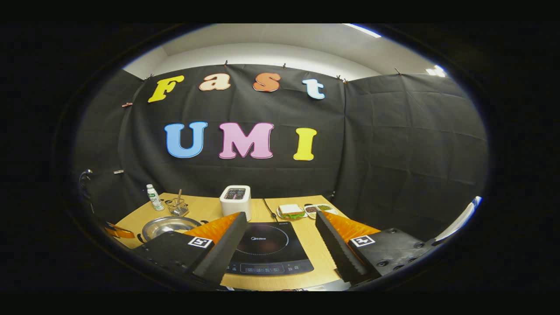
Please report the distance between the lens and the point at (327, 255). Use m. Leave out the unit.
0.323
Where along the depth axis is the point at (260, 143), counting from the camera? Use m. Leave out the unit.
0.808
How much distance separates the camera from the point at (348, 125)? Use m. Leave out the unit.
0.869
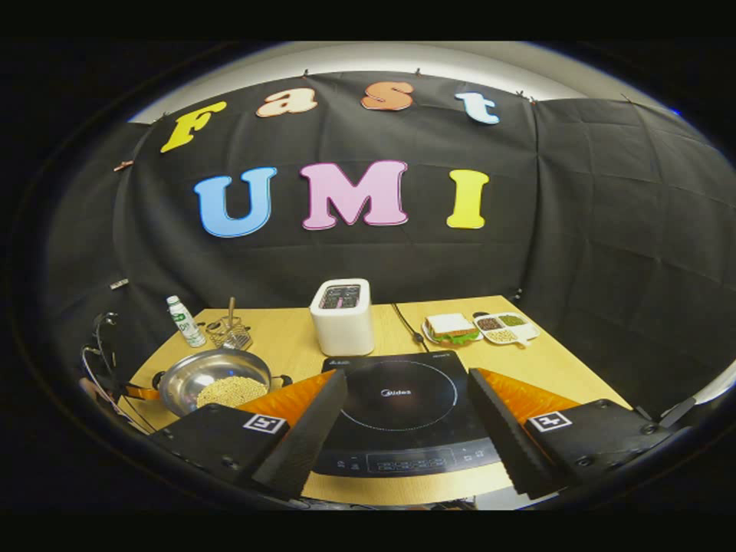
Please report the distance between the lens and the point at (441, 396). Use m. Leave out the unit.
0.313
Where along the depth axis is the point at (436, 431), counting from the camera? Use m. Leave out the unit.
0.242
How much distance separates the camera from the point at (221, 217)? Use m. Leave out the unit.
0.679
